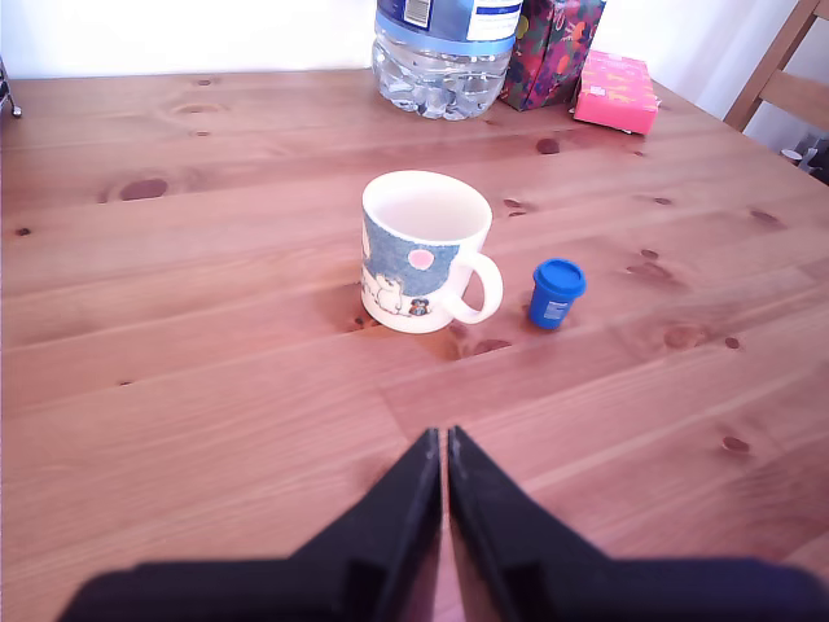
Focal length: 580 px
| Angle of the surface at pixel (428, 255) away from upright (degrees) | 7 |
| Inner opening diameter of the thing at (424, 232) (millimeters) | 79 |
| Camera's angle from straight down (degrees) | 48 |
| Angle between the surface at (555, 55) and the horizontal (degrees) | 87 |
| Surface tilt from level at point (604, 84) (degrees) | 1 |
